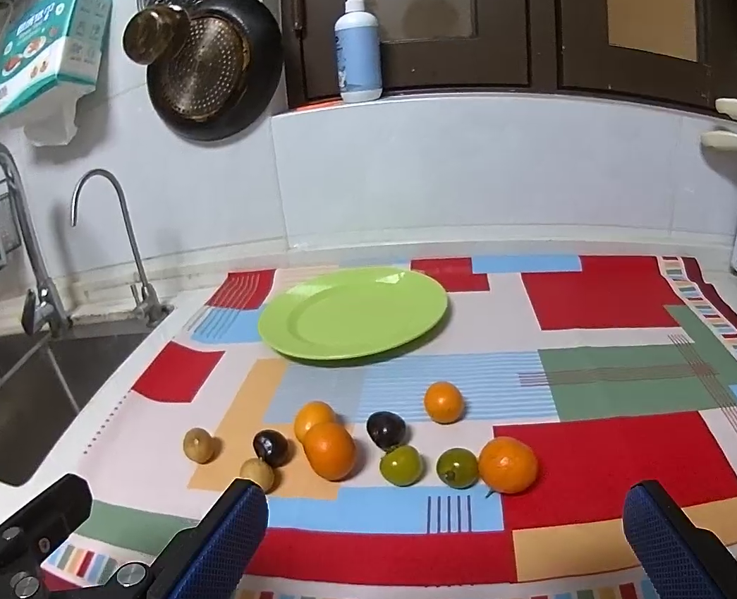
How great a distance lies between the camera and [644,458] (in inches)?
10.08

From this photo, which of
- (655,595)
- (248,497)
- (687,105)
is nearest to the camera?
(248,497)

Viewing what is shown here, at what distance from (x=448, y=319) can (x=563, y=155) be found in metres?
0.287

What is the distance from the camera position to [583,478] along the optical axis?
0.835ft

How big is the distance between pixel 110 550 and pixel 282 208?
1.655 ft

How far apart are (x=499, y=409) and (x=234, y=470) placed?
0.725ft

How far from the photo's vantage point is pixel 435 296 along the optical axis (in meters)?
0.500

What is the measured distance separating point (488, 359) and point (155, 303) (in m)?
0.512

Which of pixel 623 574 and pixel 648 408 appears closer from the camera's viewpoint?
pixel 623 574

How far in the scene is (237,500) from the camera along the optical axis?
94mm

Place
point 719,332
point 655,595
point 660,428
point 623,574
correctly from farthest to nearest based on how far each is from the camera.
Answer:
1. point 719,332
2. point 660,428
3. point 623,574
4. point 655,595

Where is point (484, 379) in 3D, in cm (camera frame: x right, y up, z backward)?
(10.4, -7.1, -37.5)

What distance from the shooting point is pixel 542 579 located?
0.635 feet

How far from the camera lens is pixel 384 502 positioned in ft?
0.879

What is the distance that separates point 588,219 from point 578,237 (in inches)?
1.24

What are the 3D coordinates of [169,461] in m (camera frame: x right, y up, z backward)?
(-0.177, -0.131, -0.329)

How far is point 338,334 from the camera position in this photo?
0.475 meters

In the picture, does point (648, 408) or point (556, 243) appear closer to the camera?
point (648, 408)

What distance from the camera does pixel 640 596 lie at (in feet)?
0.537

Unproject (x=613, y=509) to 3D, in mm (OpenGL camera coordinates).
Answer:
(156, -135, -224)

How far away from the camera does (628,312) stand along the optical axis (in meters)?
0.448

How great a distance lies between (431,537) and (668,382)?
0.267m

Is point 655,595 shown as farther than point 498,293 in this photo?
No
